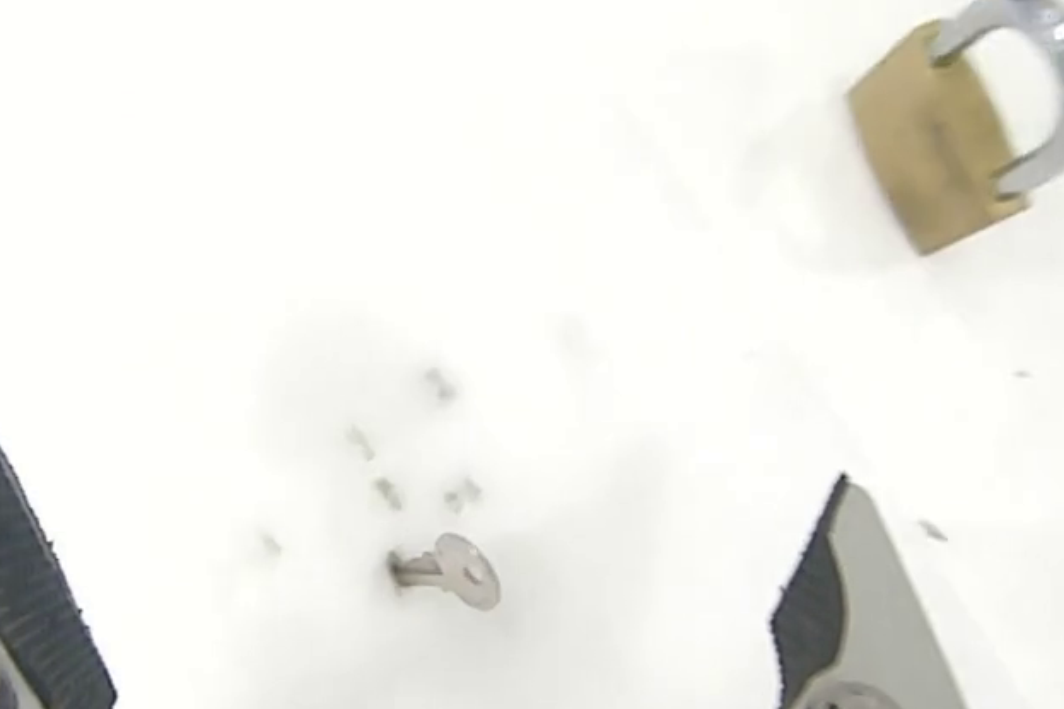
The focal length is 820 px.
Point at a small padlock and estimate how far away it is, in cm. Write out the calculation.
Position in the image: (924, 120)
Edges: (941, 22), (1028, 194)
Size in the image = √((1028 - 941)² + (194 - 22)²) = 193 px
Real size ≈ 3.9 cm
Distance = focal length · real size / size in the image = 820 · 3.9 / 193 = 16.6 cm
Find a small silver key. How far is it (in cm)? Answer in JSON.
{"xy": [455, 564], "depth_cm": 19.9}
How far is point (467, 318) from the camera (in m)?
0.201
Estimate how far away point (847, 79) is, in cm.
20.0
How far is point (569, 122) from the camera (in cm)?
20.1
